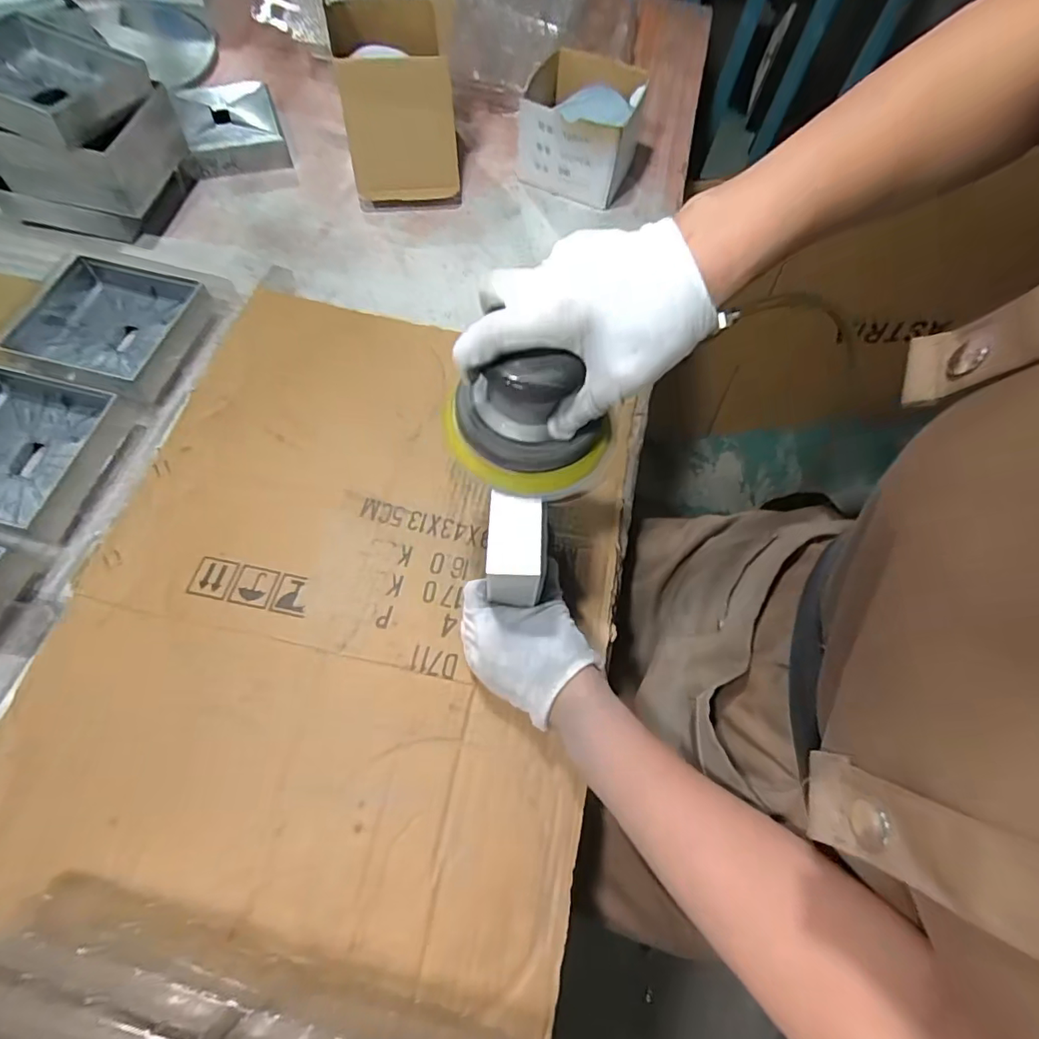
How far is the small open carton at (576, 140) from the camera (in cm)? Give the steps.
Endpoints: (601, 55), (554, 195)
Actual size: about 18.9 cm
Size in pixels = sqrt((601 - 554)^2 + (195 - 55)^2) = 148 px
Focal length: about 530 px
Distance from the camera = focal length * actual size / size in pixels = 530 * 18.9 / 148 = 67.7 cm
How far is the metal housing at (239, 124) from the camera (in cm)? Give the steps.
Endpoints: (184, 135), (280, 122)
Actual size: about 13.0 cm
Size in pixels = sqrt((280 - 184)^2 + (135 - 122)^2) = 97 px
Distance from the camera = focal length * actual size / size in pixels = 530 * 13.0 / 97 = 71.0 cm
